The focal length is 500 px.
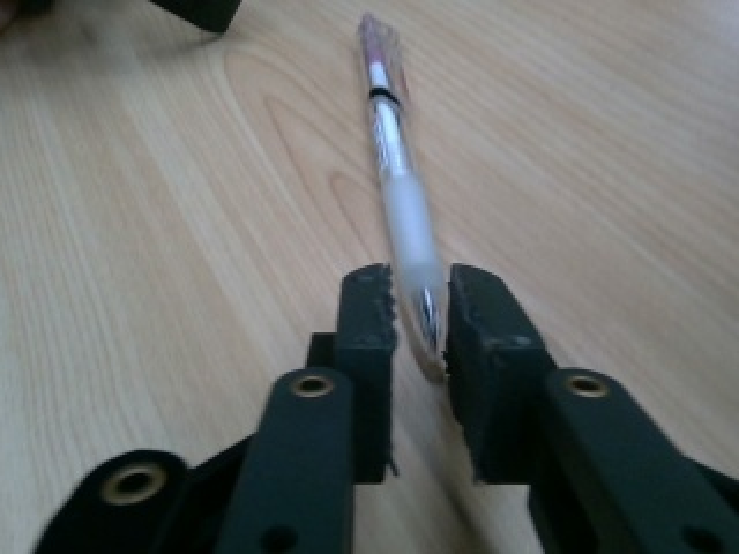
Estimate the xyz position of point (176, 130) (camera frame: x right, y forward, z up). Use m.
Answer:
(-0.068, 0.179, 0.052)

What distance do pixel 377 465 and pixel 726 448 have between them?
0.077 meters

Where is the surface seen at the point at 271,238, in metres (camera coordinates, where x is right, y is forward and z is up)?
(-0.028, 0.146, 0.011)

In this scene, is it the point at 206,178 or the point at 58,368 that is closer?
the point at 58,368

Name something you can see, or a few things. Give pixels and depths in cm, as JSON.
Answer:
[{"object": "pen", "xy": [398, 195], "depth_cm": 14.3}]

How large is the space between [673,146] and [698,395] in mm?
83

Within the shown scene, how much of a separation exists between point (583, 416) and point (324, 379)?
3.4cm

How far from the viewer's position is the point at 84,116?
0.189 meters

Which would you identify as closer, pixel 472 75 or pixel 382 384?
pixel 382 384

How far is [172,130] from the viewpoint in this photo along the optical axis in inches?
7.05

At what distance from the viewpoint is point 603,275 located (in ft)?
0.423

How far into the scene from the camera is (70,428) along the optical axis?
0.118 m

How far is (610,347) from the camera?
4.62 inches

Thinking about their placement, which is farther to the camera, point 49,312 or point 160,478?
point 49,312

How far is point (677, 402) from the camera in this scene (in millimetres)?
109

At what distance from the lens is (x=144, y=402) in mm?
120

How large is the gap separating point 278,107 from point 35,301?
99 millimetres

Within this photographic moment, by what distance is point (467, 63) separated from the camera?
0.186 metres
